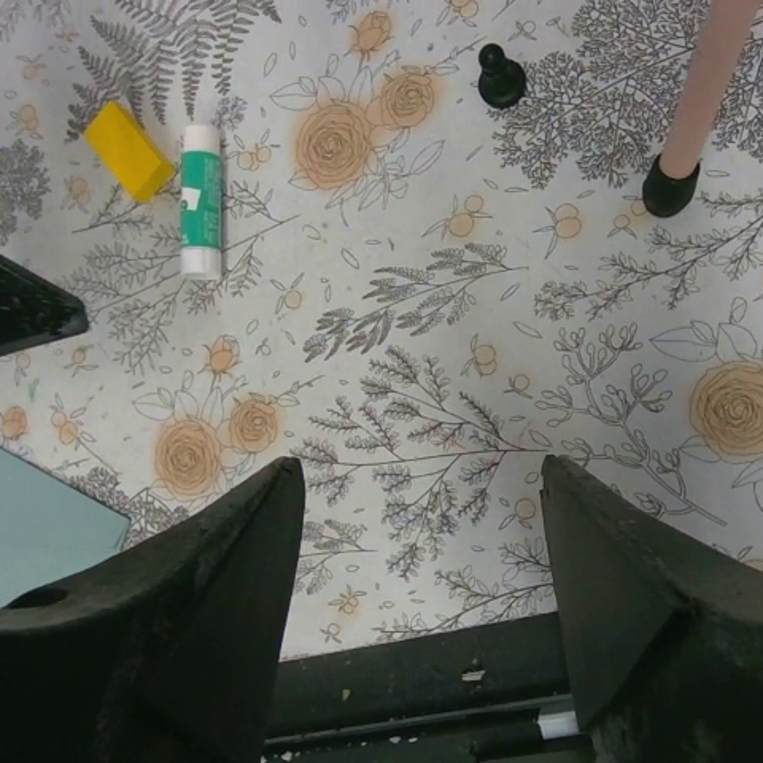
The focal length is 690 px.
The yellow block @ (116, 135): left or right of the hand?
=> left
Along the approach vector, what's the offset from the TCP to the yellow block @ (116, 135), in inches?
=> 9.7
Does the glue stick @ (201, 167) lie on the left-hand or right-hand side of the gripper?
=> left
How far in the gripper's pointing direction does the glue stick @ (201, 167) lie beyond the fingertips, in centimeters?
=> 21.4
